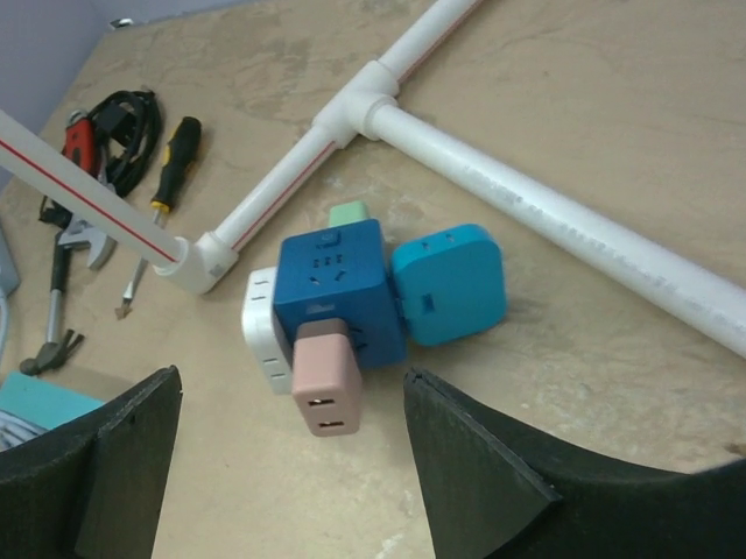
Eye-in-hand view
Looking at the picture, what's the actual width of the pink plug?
About 1.3 inches.
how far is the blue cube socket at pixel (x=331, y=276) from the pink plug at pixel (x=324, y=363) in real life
About 1.9 inches.
